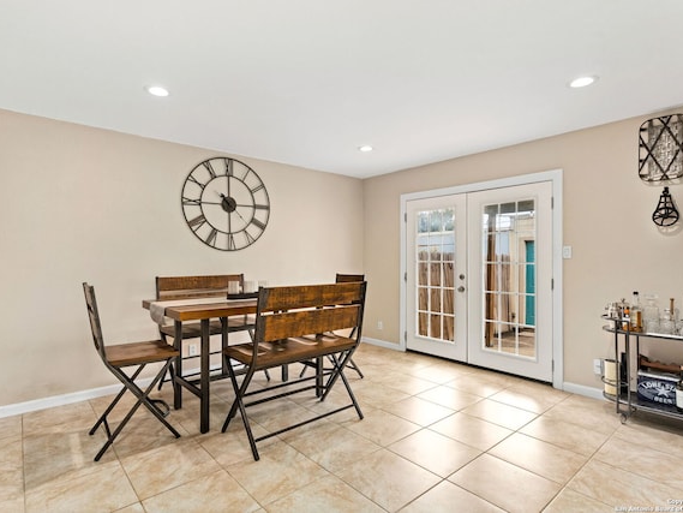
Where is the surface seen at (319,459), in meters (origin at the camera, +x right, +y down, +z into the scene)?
(-0.13, 1.17, 2.21)

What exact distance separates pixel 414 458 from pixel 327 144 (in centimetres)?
278

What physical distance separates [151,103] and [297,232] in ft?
7.30

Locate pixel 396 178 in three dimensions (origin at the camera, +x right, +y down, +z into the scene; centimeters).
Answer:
(70, -100, 493)

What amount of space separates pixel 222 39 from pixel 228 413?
7.79 ft

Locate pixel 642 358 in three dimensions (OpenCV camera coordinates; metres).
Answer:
(2.25, 0.76, 2.93)

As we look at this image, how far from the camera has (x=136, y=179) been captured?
3419 millimetres

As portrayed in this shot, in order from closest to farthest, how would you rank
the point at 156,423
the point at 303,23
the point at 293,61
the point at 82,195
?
the point at 303,23
the point at 293,61
the point at 156,423
the point at 82,195

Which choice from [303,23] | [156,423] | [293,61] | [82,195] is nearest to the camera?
[303,23]

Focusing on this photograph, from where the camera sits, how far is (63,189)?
9.99 feet

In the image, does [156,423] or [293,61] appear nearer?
[293,61]

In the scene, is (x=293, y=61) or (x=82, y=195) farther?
(x=82, y=195)

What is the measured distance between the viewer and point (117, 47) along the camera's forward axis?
200 cm

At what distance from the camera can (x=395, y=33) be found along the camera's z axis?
191 cm

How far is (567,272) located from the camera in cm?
343

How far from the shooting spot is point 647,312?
2.93m

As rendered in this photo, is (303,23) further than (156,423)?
No

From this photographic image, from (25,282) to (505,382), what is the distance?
4128 mm

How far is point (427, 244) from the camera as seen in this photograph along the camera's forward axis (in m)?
4.58

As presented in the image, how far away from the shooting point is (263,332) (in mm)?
2223

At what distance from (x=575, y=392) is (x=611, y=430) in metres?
0.76

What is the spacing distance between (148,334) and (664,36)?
4112 mm

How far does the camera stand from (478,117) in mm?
3029
